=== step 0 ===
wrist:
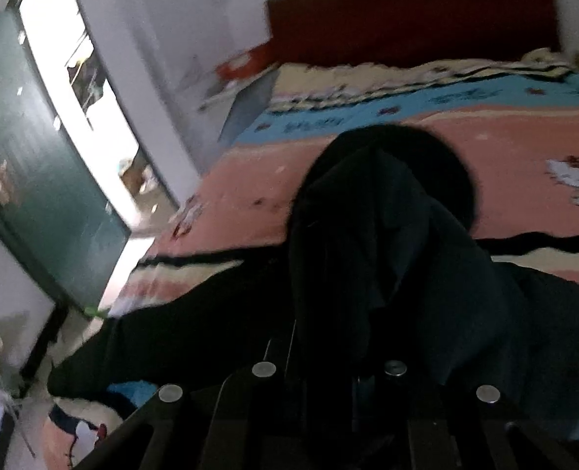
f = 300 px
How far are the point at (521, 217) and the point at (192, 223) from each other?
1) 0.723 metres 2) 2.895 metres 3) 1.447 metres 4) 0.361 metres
1

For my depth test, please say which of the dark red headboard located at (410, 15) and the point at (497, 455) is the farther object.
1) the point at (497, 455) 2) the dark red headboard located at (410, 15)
2

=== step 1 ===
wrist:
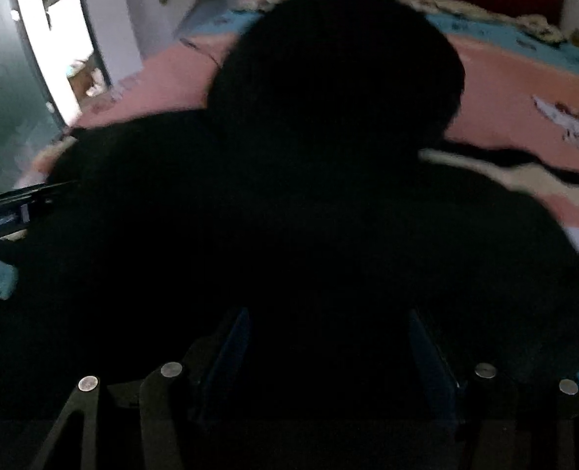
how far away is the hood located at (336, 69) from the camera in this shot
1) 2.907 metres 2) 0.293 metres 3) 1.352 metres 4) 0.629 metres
2

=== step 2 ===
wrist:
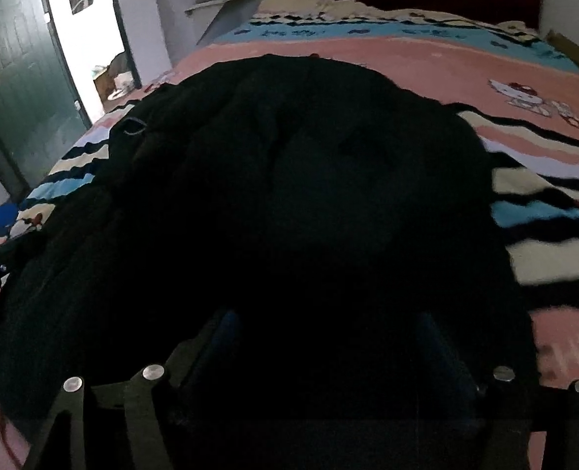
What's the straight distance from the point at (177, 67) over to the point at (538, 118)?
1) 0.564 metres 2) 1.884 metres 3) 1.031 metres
3

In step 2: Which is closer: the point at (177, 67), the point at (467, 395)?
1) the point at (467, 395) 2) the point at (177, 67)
1

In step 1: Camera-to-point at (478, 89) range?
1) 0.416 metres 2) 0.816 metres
1

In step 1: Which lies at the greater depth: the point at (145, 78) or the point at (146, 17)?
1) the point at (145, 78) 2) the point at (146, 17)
2

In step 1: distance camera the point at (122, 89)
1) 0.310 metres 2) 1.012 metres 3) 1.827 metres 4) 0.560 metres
4

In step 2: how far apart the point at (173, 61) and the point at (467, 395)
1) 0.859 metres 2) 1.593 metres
2

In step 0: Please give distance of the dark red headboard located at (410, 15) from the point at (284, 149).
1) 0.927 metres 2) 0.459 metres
1

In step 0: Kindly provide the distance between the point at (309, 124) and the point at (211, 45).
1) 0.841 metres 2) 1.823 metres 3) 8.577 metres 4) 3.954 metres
1

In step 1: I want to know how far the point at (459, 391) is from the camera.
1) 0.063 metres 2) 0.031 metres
1

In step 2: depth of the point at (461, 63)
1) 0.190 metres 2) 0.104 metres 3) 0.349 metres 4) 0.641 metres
4

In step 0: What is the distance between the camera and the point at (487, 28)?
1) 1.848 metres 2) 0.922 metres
2

